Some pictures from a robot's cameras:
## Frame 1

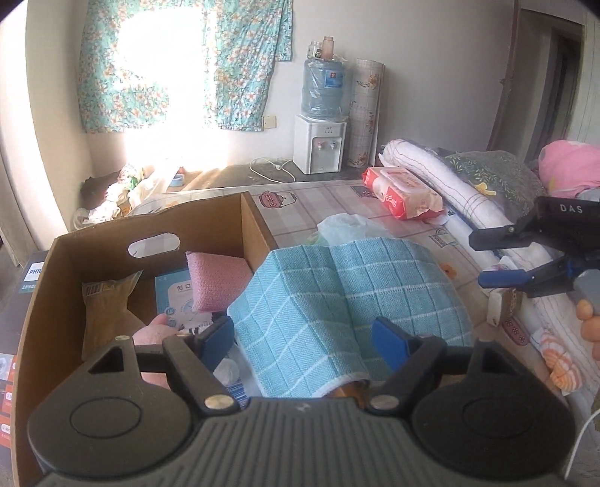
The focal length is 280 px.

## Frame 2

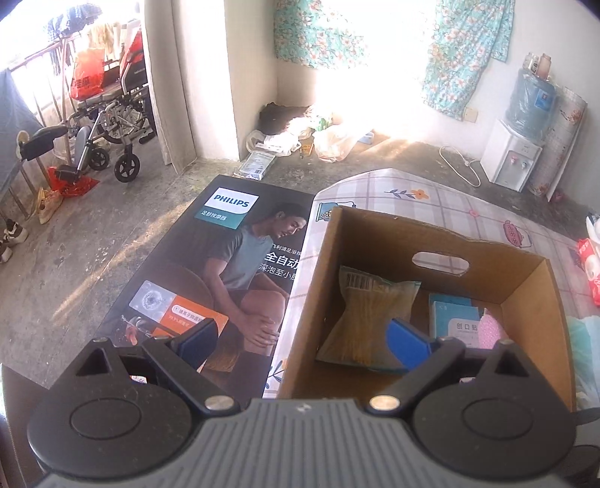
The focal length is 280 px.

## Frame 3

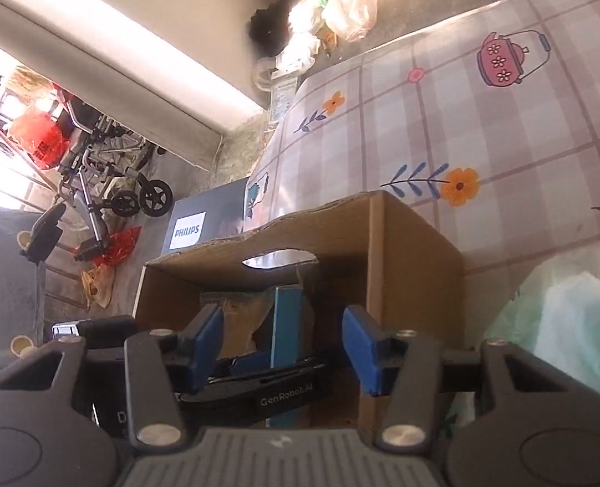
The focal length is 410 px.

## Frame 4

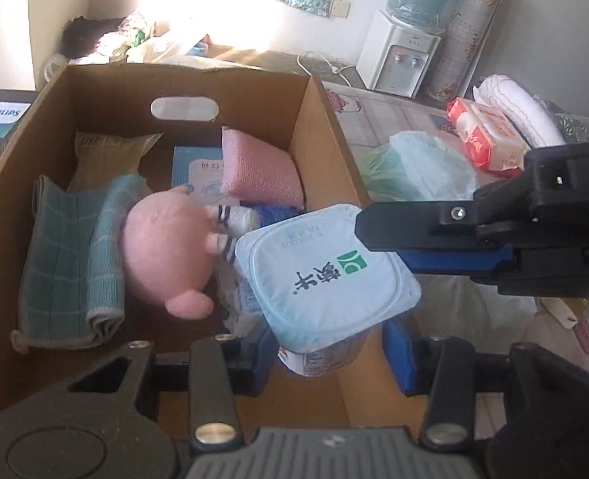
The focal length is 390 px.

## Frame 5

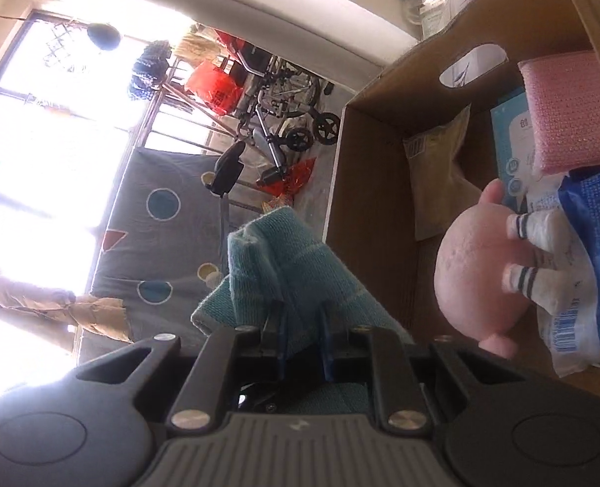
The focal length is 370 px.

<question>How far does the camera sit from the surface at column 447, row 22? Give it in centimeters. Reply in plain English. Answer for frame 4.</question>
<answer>Around 155.7 centimeters.</answer>
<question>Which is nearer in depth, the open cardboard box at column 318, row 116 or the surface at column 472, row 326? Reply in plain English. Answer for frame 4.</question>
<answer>The surface at column 472, row 326, by the look of it.</answer>
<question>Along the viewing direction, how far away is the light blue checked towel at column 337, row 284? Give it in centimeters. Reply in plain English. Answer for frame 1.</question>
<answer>24.8 centimeters.</answer>
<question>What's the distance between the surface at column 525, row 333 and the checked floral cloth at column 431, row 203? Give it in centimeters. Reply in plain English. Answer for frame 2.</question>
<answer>roughly 30.6 centimeters</answer>
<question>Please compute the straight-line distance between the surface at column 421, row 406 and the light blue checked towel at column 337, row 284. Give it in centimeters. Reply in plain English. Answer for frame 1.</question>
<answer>About 19.3 centimeters apart.</answer>
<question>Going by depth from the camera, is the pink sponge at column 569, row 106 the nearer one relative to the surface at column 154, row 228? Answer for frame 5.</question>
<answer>Yep.</answer>
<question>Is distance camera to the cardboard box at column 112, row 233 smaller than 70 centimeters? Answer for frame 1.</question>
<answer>Yep.</answer>
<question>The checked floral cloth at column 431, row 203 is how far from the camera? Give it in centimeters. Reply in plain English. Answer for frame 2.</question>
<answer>Approximately 49.3 centimeters.</answer>
